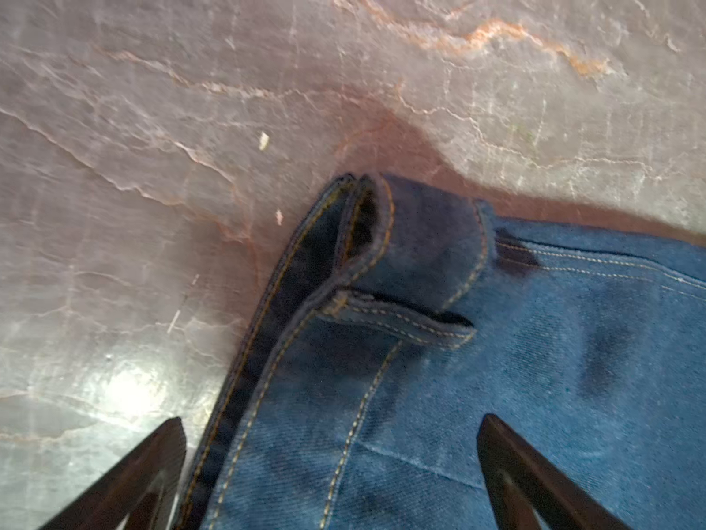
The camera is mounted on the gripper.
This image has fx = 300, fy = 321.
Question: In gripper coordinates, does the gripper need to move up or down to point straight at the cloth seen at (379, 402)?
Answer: down

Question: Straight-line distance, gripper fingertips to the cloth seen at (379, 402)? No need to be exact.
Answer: approx. 42 mm

